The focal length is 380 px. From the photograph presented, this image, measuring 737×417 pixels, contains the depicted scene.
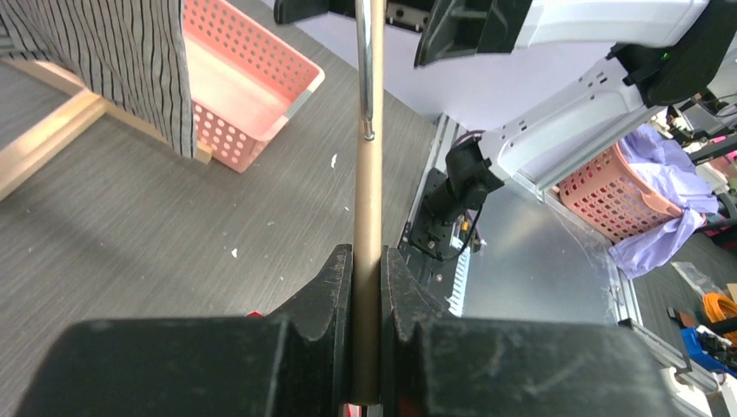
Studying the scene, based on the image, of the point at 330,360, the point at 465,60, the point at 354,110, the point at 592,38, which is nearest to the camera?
the point at 330,360

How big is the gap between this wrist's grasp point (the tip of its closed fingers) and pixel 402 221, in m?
0.470

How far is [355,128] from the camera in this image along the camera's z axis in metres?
0.689

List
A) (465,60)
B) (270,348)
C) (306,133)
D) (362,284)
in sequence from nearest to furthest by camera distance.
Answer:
(270,348), (362,284), (306,133), (465,60)

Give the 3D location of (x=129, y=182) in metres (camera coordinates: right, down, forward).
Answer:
(-0.273, -0.033, 0.426)

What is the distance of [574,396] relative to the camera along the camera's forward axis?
0.030 meters

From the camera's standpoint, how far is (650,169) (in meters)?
0.812

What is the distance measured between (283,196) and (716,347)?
3.099 m

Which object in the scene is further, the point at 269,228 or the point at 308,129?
the point at 308,129

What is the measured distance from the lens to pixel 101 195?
1.326ft

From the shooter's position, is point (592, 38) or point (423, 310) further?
point (592, 38)

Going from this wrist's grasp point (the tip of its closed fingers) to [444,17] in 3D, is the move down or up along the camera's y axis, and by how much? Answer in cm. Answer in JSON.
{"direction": "up", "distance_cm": 11.7}

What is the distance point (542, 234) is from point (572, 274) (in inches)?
3.89

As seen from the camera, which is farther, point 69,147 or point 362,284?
point 69,147

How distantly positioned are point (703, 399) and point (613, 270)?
11.11 inches

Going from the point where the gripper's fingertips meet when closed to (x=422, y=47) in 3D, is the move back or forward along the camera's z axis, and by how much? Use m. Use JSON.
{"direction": "forward", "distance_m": 0.037}

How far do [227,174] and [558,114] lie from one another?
43.8 cm

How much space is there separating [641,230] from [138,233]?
1000 mm

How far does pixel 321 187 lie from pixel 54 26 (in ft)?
1.221

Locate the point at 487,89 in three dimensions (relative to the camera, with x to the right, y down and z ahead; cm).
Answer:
(25.7, -26.3, 80.8)

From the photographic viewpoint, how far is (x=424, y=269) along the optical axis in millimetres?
574

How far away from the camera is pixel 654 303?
2.441 meters

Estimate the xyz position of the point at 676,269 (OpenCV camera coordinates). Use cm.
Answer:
(243.0, 46.4, 292.1)

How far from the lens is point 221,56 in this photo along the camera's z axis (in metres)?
0.607

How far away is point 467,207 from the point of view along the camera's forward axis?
0.586 meters

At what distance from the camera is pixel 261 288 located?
43.6 cm

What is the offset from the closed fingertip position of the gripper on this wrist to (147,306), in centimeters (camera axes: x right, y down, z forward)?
(-21.6, 7.7, 21.9)
